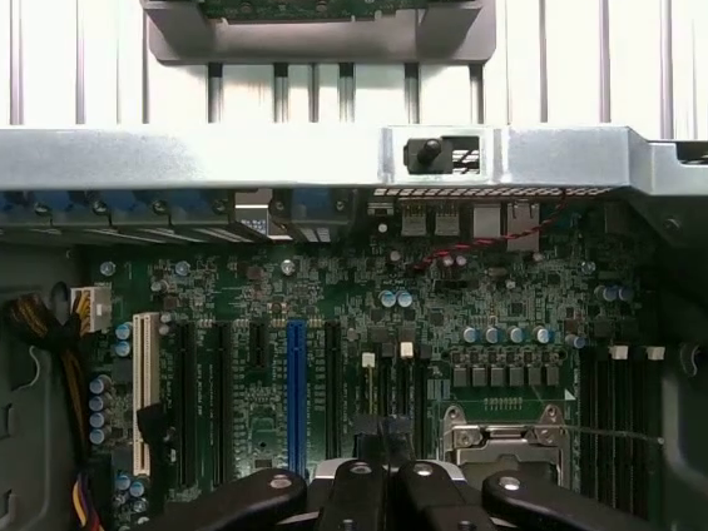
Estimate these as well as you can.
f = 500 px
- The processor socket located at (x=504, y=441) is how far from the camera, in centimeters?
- 27.7cm
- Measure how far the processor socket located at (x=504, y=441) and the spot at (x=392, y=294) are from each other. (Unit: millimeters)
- 104mm
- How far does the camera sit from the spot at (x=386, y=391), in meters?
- 0.277m
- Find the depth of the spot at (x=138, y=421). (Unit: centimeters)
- 25.1cm
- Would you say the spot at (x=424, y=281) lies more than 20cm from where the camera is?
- yes
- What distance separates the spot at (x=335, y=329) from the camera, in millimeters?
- 270mm
